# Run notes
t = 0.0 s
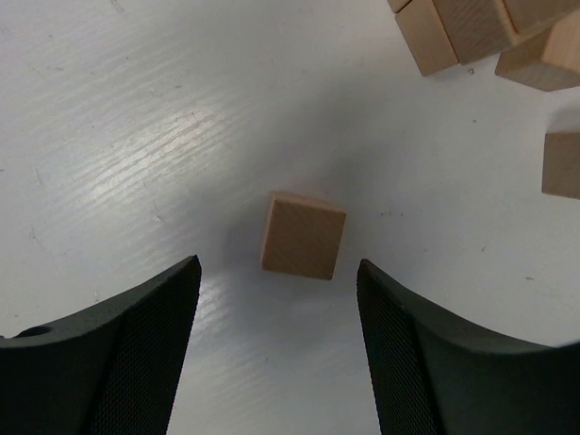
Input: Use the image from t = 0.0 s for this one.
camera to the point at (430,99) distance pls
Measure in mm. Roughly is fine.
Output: 172 millimetres
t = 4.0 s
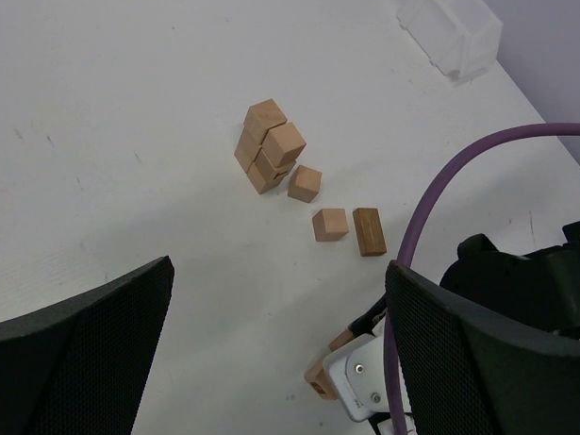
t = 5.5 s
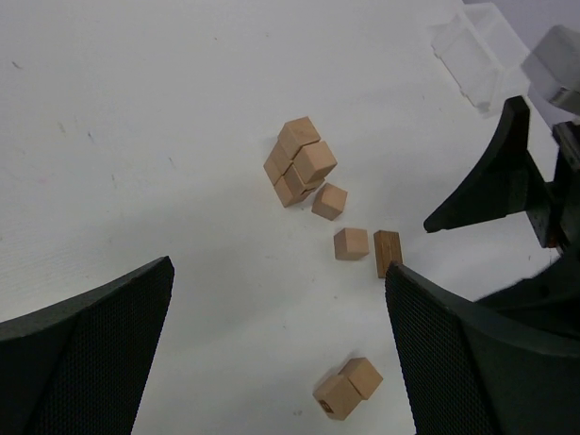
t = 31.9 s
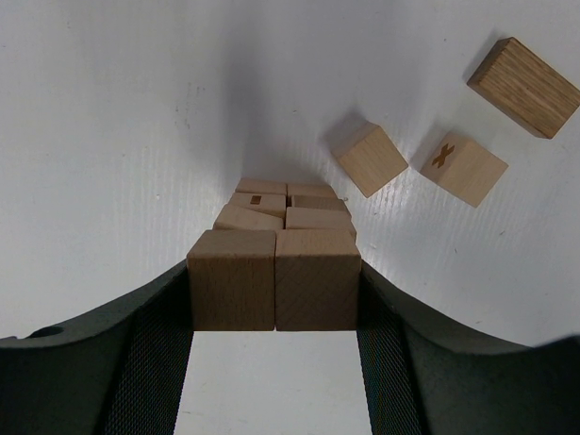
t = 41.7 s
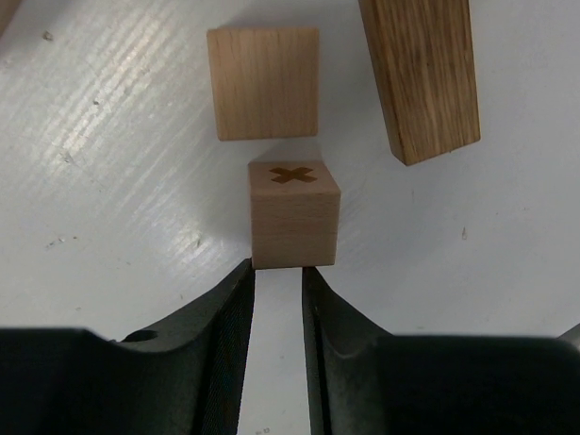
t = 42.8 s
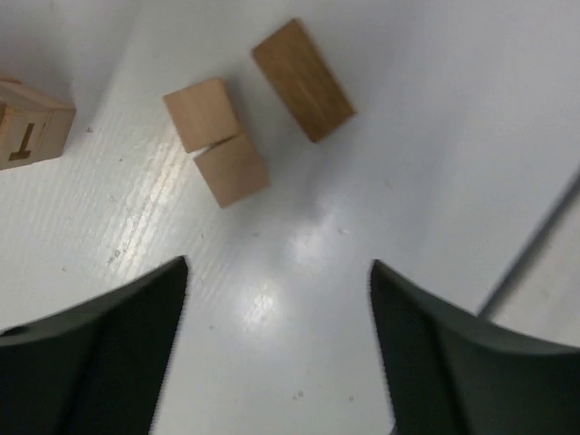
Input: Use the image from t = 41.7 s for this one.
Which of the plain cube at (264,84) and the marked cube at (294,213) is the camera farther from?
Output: The marked cube
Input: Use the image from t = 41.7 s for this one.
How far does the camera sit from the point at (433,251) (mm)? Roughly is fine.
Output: 173 millimetres
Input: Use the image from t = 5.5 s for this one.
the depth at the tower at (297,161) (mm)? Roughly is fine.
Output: 394 millimetres
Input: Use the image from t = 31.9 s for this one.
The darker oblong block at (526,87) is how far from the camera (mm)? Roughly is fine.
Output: 209 millimetres
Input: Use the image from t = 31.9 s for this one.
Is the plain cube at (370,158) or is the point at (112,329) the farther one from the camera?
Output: The plain cube at (370,158)
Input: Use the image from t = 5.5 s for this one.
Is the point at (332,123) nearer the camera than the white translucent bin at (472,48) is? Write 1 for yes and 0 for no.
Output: 1
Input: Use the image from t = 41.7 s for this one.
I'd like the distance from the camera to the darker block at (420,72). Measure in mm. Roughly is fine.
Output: 121 millimetres
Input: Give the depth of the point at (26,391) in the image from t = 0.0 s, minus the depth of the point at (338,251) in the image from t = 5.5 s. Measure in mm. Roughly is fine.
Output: -387 millimetres
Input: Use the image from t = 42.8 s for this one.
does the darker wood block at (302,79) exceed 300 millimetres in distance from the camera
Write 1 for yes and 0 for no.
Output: 0
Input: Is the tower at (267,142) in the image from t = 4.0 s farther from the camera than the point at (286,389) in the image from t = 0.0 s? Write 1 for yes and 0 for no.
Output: 1
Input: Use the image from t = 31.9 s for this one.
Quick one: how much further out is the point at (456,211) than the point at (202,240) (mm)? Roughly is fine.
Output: 110 millimetres
